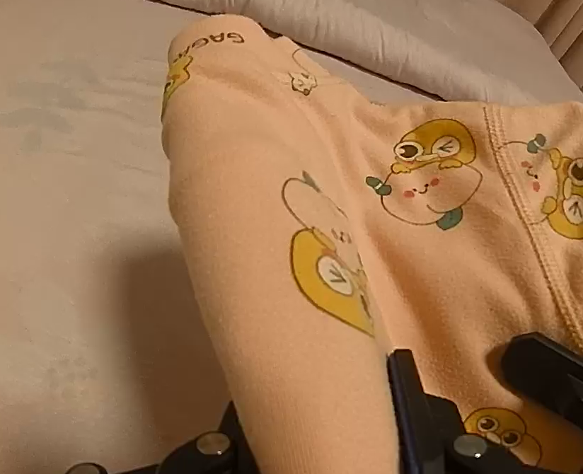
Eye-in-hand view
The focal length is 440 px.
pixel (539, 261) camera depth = 12.4 centimeters.
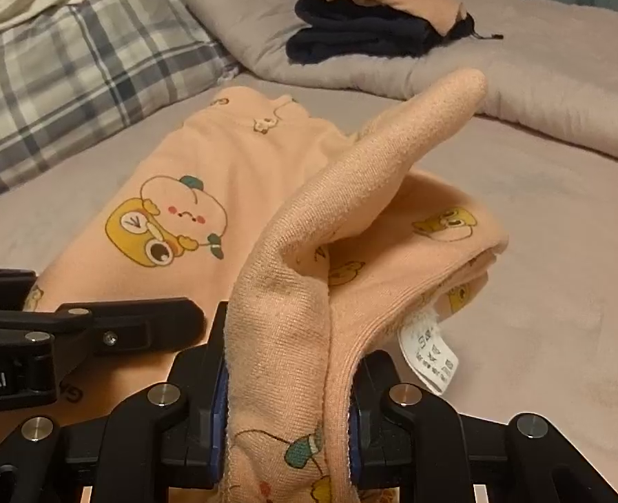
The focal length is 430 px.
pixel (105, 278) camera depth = 11.3 centimeters.
